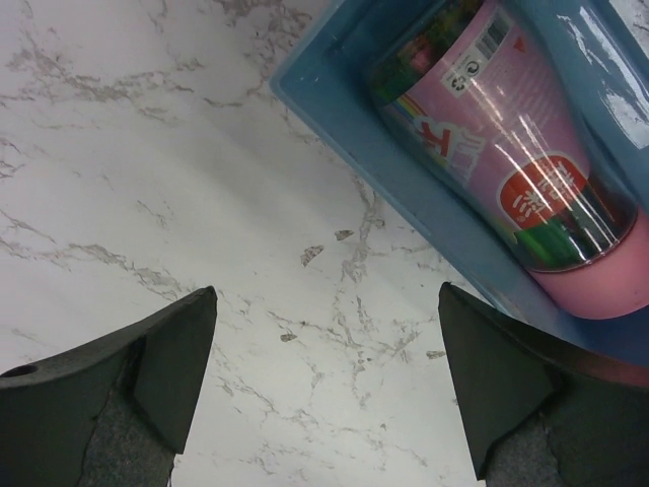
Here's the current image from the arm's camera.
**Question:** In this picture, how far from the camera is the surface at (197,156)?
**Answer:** around 18.6 centimetres

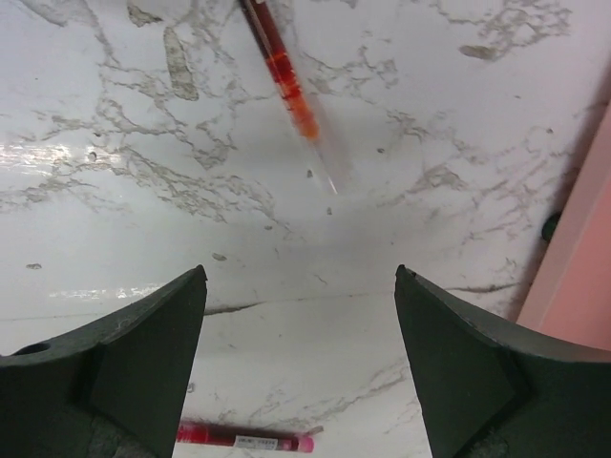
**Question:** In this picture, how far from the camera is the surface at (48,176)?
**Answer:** around 14.8 centimetres

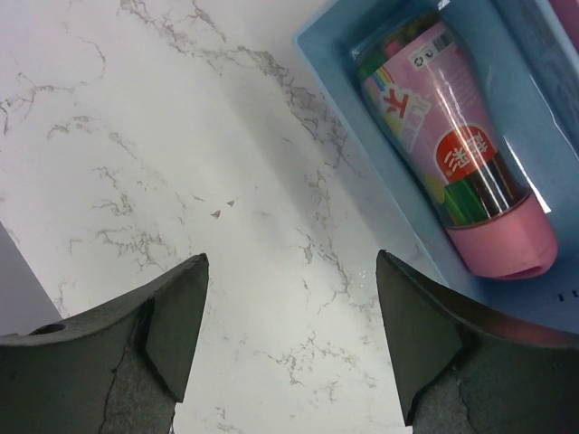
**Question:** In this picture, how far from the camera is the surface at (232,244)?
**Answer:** around 24.3 centimetres

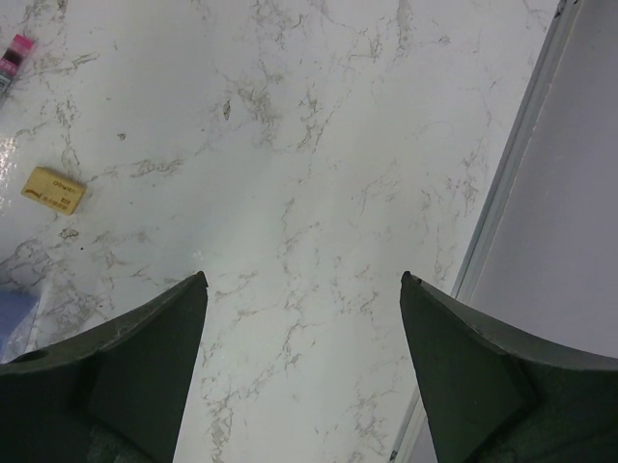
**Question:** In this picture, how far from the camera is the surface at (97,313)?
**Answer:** around 29.2 centimetres

